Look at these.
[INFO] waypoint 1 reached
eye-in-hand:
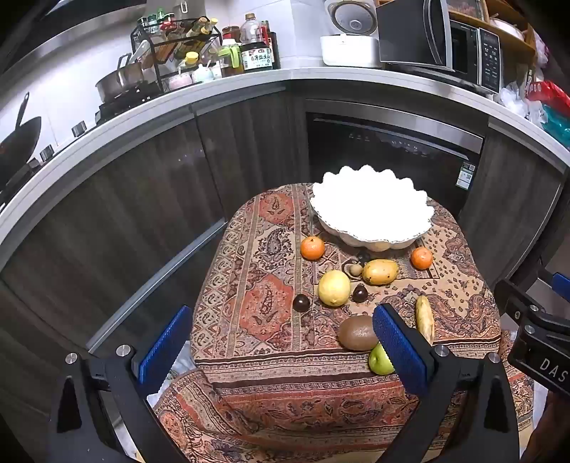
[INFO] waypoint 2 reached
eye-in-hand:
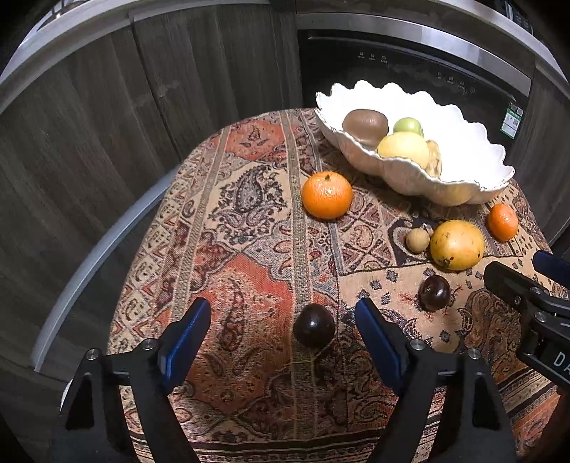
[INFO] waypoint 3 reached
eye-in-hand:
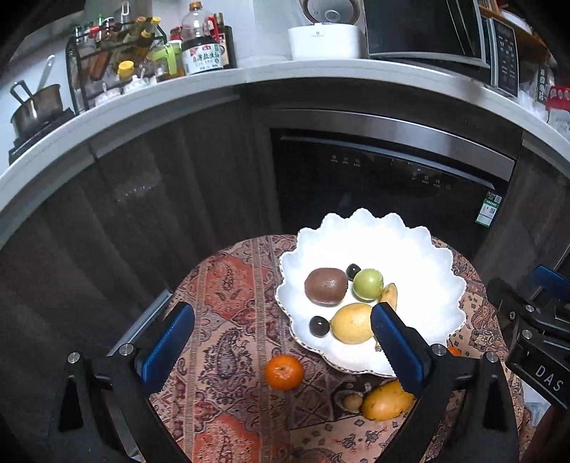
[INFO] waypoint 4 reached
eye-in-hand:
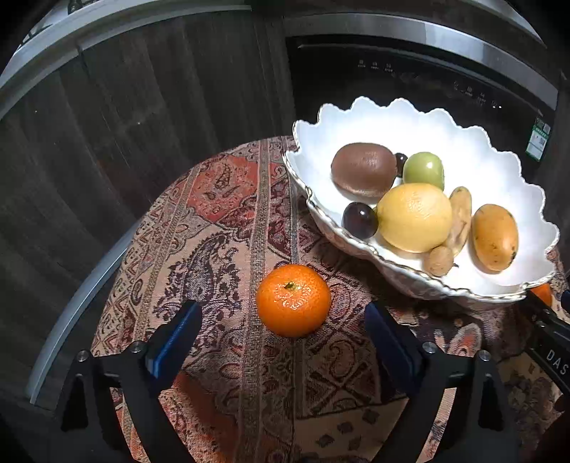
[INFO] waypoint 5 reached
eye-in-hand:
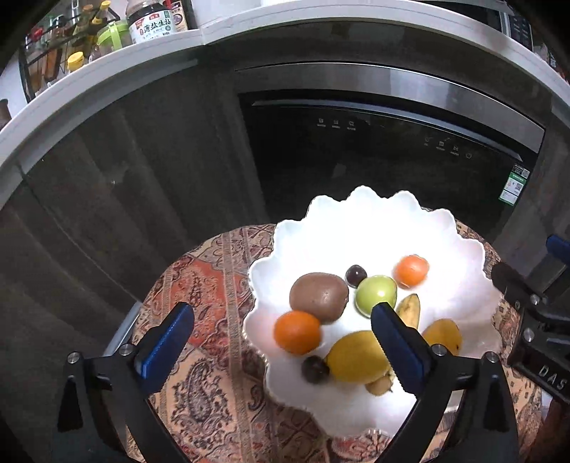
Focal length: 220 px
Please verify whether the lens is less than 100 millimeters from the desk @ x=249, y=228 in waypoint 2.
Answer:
No.
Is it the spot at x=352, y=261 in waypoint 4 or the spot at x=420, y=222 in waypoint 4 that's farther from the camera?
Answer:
The spot at x=352, y=261 in waypoint 4.
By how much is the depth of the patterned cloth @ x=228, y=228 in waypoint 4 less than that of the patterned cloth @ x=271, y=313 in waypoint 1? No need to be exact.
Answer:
146 millimeters.
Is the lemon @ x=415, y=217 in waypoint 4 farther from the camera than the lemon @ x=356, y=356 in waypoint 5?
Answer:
No.
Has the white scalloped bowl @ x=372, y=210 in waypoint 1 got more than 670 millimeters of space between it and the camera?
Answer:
No.
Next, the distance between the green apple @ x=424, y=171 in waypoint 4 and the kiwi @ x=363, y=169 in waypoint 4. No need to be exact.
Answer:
62 millimeters.
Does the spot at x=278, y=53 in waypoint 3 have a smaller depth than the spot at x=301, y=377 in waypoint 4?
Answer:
No.
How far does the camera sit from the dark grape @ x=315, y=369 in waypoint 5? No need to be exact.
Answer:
177 millimeters.
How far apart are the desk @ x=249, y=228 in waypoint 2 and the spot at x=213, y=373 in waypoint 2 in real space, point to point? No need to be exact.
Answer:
134 millimeters.
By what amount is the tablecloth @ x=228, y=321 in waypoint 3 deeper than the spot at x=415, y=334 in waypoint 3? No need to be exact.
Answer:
247 millimeters.
